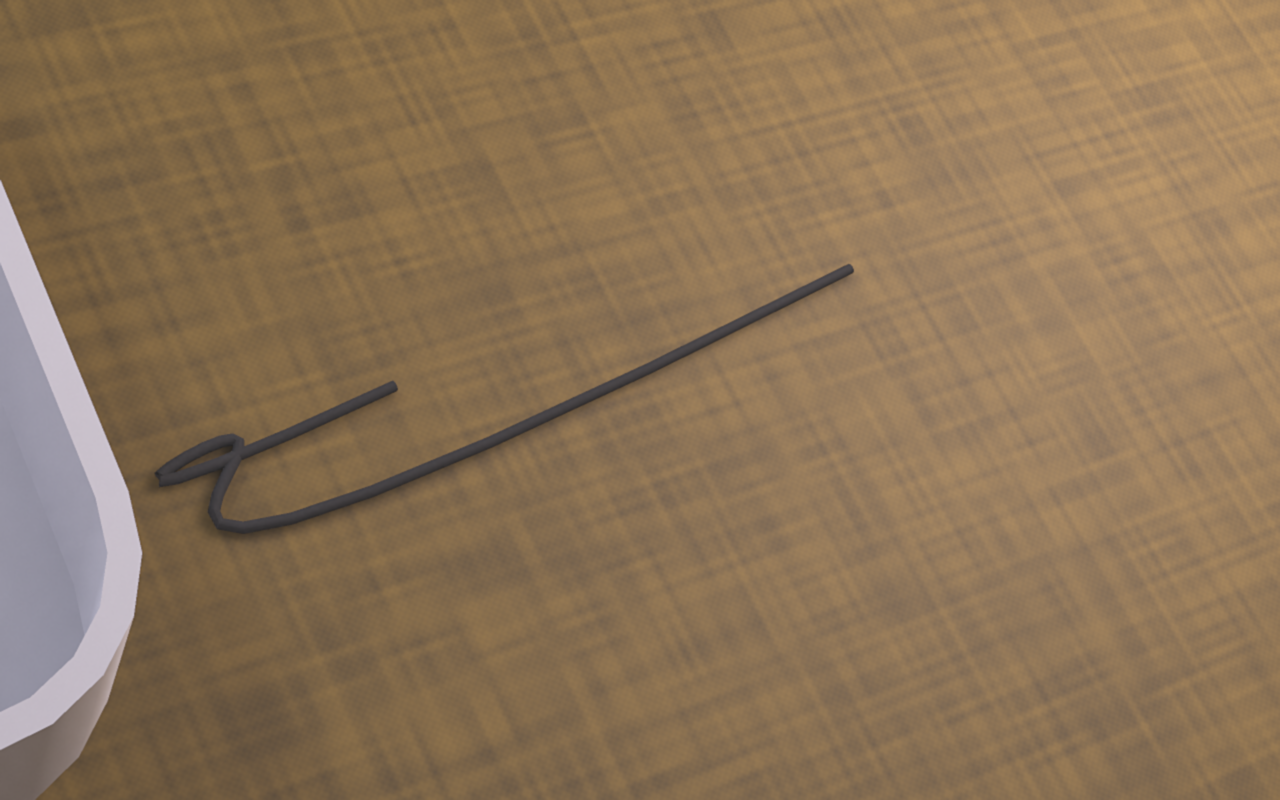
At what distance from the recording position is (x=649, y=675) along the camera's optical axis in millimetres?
629

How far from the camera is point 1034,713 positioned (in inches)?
25.98

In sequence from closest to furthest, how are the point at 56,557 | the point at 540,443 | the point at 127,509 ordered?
the point at 127,509, the point at 56,557, the point at 540,443

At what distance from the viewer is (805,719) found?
637mm

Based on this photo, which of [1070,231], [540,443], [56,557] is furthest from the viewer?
[1070,231]

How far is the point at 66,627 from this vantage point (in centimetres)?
58.4

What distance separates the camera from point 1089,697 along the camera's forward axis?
0.668m

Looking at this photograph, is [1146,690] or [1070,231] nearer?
[1146,690]

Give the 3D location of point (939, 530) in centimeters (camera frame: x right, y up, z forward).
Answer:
(8.5, -3.7, 68.0)

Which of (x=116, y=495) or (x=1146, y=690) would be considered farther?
(x=1146, y=690)

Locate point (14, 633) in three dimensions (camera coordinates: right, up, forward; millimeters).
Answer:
(-151, -56, 579)

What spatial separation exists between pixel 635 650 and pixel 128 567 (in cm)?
14.7

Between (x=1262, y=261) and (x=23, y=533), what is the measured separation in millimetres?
402

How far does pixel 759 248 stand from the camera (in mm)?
709

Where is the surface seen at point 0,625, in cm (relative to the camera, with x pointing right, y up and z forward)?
(-15.5, -5.4, 57.9)

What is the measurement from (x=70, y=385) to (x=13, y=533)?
51 millimetres

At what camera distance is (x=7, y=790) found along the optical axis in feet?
1.783

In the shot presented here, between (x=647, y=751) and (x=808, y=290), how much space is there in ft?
0.514

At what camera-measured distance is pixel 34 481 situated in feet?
1.964

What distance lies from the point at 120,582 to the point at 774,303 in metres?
0.231

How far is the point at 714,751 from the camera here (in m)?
0.624

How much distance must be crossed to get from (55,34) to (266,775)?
0.224 metres
